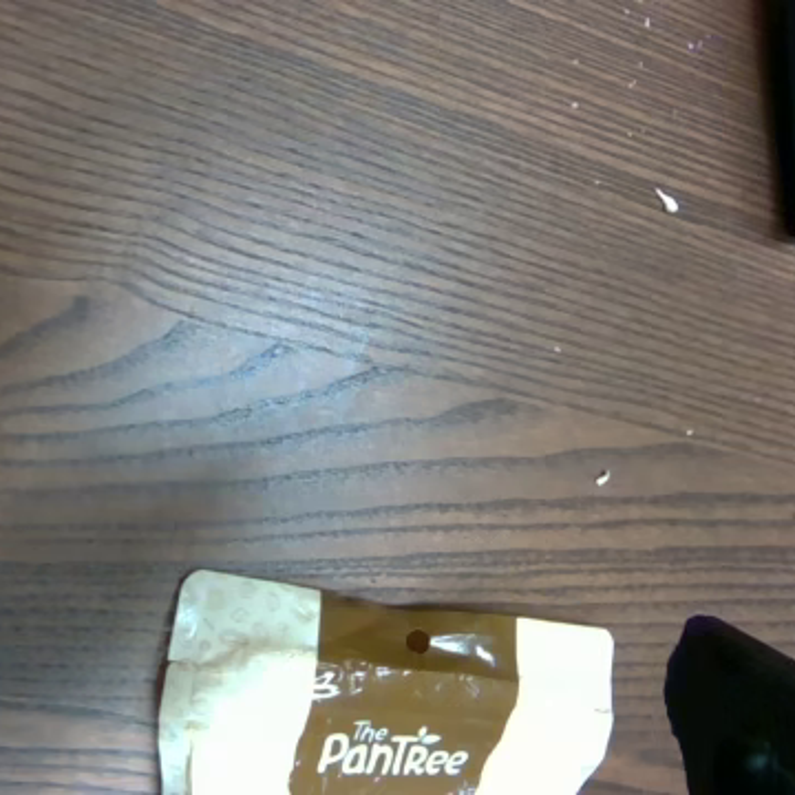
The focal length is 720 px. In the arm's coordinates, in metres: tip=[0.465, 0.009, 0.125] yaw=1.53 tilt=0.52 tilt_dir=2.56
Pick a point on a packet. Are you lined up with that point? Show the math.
Packet: at (338, 696)
Going straight down, the gripper lands at: (177, 504)
Gap right in the image ≈ 0.046 m
Gap up in the image ≈ -0.057 m
Image right, in the arm's axes = (cos(yaw), sin(yaw)) = (cos(1.53), sin(1.53)) = (0.041, 0.999)
Image up, in the arm's axes = (-sin(yaw), cos(yaw)) = (-0.999, 0.041)
Move = gap right × image right + gap up × image up = 0.046 × (0.041, 0.999) + (-0.057) × (-0.999, 0.041) = (0.059, 0.044) m
New position = tip + move = (0.465, 0.009) + (0.059, 0.044) = (0.524, 0.053) m
Distance to move = √(0.059² + 0.044²) = 0.074 m
Lined up (within 0.02 m)? 0.074 ≥ 0.02, so no
